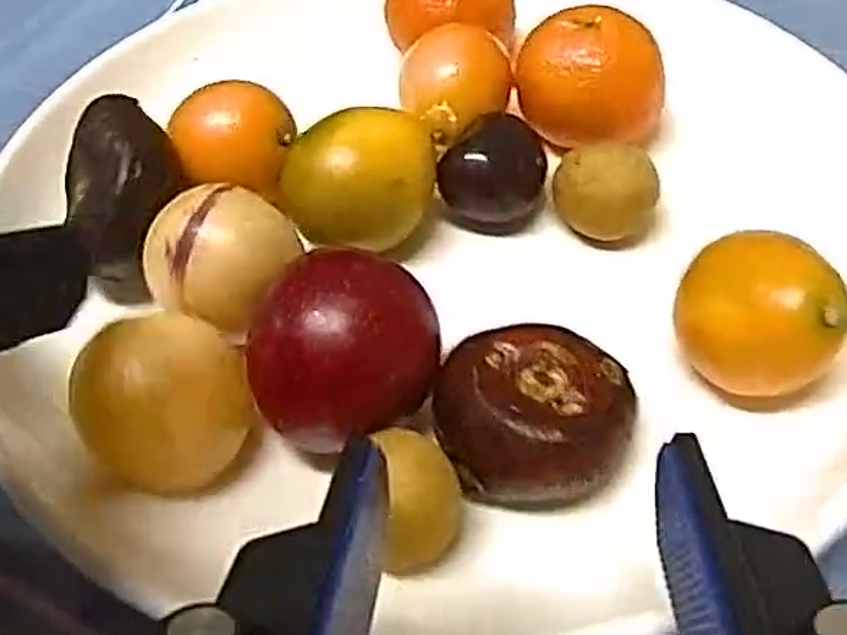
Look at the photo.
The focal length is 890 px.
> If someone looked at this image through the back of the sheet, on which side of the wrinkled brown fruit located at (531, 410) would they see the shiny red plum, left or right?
right
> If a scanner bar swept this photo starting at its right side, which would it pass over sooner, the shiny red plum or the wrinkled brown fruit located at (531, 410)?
the wrinkled brown fruit
